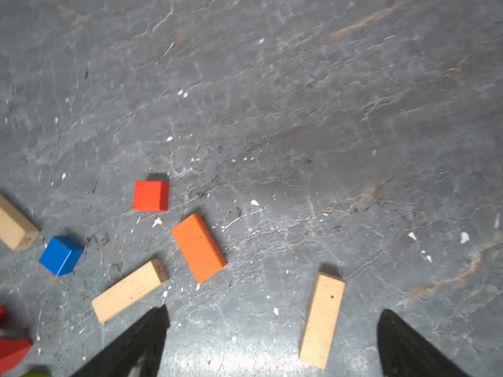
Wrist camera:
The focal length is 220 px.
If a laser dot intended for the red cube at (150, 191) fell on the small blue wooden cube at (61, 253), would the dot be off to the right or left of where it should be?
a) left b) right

a)

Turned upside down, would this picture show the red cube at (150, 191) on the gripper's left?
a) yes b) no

b)

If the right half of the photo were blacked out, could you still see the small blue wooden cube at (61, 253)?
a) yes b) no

a)

